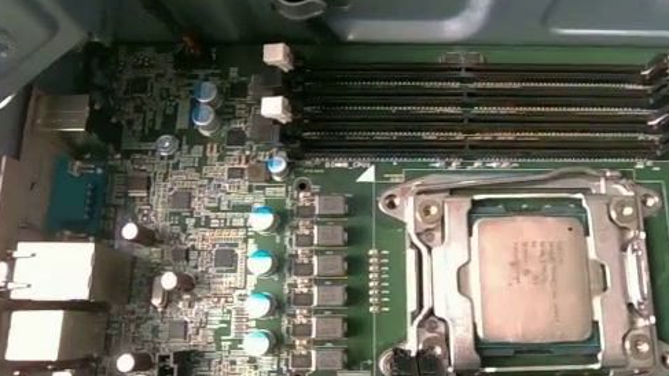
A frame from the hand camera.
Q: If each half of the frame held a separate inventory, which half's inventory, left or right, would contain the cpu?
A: Right
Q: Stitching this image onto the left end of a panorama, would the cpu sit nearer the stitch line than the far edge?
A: Yes
